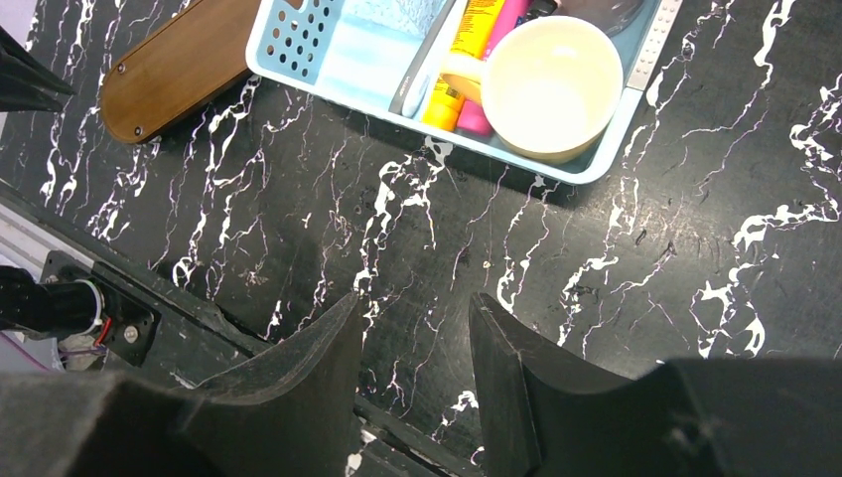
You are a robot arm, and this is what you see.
Operator: Identify whether the cream cup is left or right of the gripper in the image.
Robot: Right.
Operator: Report the distance the basket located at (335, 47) lies ahead of the fingertips along the gripper's heading. [centimetres] Roughly is fine.
Robot: ~33 cm.
Operator: What left-right shift would put the TCP in line with the pink toothpaste? [centimetres] Roughly is fine.
Robot: Right: 5 cm.
Operator: Which way should I jog the tool to line it up with the basket, left or right?
Robot: Left.
